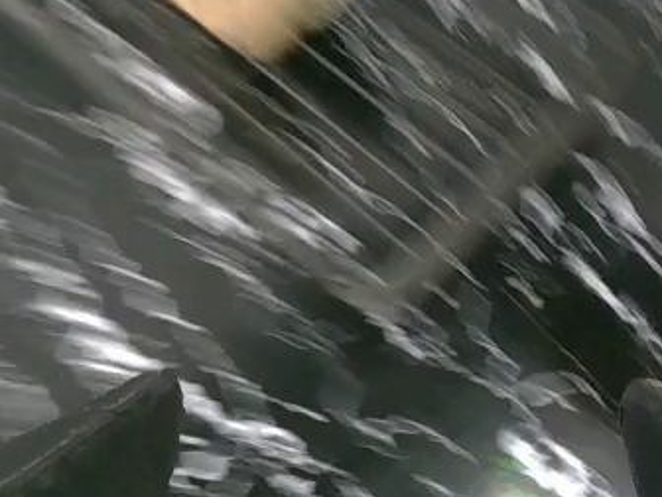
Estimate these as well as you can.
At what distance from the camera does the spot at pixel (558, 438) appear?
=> 405mm, roughly.
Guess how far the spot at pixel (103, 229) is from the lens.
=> Depth: 495mm.
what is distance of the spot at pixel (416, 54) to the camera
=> Maybe 525mm.
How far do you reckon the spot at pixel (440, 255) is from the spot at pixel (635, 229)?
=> Approximately 120mm.
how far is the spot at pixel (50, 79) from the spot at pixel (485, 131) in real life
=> Straight line: 297mm.
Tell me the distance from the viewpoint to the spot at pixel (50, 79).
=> I'd say 550mm.
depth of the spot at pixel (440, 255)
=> The depth is 460mm.
